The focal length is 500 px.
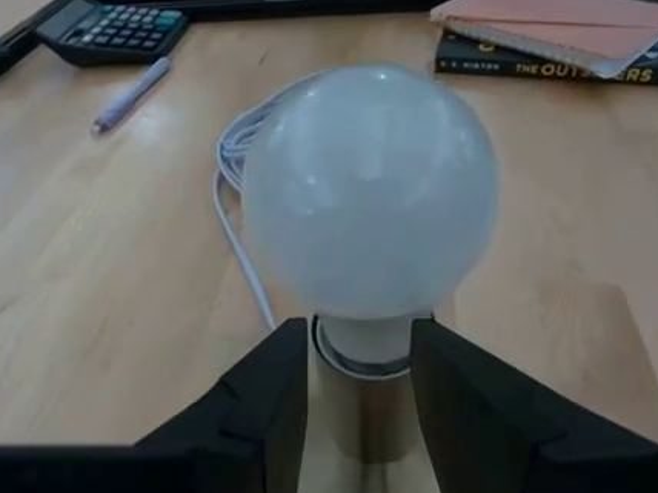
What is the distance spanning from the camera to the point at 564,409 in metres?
0.067

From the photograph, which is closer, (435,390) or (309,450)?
(435,390)

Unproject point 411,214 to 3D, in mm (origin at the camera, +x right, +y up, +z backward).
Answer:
(14, 6, -86)

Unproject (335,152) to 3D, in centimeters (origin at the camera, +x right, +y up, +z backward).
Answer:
(0.1, 1.6, -8.8)

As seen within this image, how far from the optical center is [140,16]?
0.557 metres

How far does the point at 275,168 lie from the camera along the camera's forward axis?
91 mm

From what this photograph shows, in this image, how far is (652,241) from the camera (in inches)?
10.99

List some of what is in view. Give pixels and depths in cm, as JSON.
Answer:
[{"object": "bulb", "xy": [371, 188], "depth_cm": 8.6}]

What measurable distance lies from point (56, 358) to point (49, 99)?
0.326 meters

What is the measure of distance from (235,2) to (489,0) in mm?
278

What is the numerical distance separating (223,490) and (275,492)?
0.029 metres

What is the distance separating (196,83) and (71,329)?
0.286 m

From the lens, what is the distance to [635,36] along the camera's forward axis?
41.0cm

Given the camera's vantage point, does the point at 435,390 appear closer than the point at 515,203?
Yes

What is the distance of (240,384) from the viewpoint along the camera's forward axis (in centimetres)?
7.2

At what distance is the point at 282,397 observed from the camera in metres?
0.069

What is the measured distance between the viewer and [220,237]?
0.311 metres

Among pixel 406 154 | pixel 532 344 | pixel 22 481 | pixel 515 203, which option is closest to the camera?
pixel 22 481
